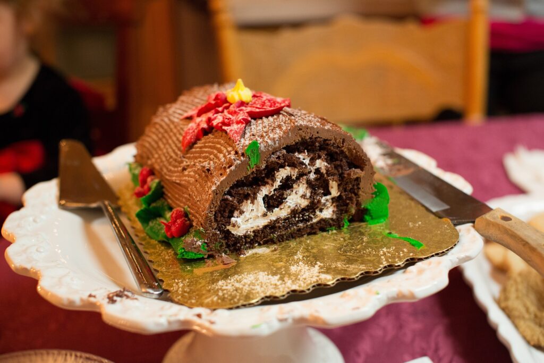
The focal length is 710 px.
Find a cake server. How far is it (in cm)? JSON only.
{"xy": [102, 196], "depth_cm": 53.9}
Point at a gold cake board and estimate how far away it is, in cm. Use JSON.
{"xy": [297, 256], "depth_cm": 45.2}
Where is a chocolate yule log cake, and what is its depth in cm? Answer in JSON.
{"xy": [246, 171], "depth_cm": 45.3}
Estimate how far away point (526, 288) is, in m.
0.453
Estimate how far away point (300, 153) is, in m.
0.476
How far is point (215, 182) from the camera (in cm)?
45.0
